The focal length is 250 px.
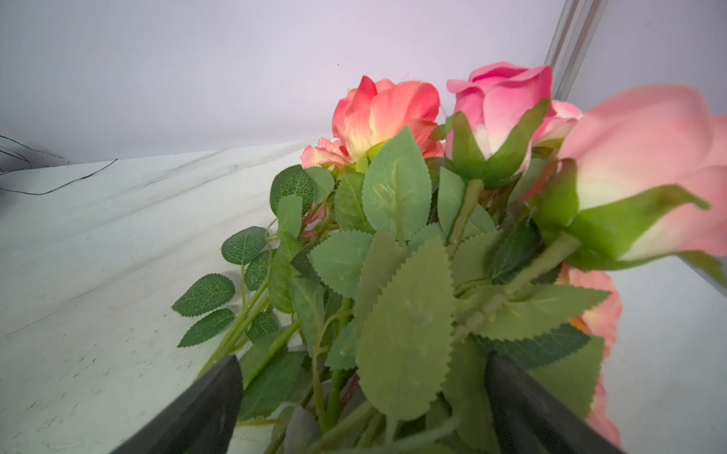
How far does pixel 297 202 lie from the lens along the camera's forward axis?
0.186 metres

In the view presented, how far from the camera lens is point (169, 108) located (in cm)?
36.4

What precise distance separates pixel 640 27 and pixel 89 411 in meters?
0.646

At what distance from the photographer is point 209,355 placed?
0.551 ft

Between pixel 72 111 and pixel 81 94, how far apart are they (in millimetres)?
33

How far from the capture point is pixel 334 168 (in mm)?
226

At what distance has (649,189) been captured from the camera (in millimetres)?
76

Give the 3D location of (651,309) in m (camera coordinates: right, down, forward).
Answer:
(0.198, 0.055, 0.172)

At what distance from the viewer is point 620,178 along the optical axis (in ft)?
0.264

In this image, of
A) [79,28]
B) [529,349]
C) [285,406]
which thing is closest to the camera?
[529,349]

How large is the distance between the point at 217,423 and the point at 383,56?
39.0 centimetres

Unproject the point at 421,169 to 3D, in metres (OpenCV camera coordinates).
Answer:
(0.030, -0.024, 0.121)

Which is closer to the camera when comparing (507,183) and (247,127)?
(507,183)

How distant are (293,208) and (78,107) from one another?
40.9 centimetres

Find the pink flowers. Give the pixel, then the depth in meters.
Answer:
(500, 103), 0.117 meters

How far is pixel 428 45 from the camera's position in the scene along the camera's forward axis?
13.60 inches

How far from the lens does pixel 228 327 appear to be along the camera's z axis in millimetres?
178
